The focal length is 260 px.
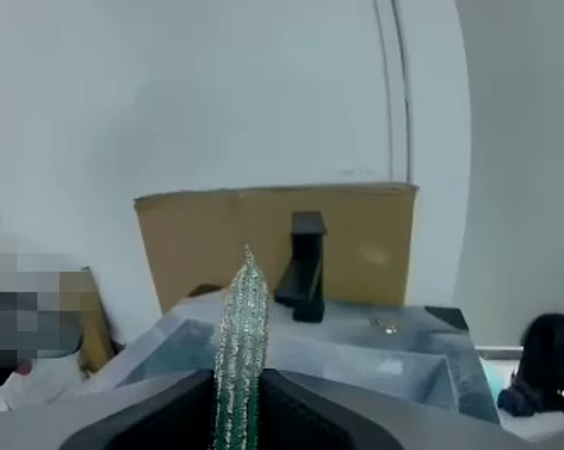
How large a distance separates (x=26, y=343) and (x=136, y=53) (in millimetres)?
644

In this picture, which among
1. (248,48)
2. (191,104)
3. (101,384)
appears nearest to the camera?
(101,384)

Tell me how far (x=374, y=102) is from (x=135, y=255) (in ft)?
2.243

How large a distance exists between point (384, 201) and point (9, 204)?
1.602 meters

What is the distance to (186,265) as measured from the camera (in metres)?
0.571

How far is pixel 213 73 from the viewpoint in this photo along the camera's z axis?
46.6 cm

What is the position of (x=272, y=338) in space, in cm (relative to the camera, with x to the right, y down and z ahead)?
(-1.2, 17.4, 37.1)

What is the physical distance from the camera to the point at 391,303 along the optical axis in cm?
44.4

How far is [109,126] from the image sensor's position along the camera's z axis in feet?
1.866

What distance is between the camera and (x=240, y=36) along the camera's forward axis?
1.418ft

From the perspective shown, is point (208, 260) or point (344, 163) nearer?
point (344, 163)

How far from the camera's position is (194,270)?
564mm

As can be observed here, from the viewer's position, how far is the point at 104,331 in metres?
0.779

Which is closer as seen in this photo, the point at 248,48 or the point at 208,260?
the point at 248,48

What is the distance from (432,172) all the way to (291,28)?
1.126 ft

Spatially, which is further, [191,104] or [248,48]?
[191,104]

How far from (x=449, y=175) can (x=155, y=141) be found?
589 millimetres

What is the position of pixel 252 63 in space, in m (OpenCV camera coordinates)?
(-0.049, -0.304, 0.442)

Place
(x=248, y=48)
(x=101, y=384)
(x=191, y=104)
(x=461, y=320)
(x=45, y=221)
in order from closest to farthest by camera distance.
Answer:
(x=101, y=384) → (x=461, y=320) → (x=248, y=48) → (x=191, y=104) → (x=45, y=221)

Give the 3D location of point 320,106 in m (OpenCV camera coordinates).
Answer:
(0.069, -0.207, 0.433)

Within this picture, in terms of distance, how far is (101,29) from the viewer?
494mm

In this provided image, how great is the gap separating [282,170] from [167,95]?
0.312 meters

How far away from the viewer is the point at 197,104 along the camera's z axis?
19.37 inches
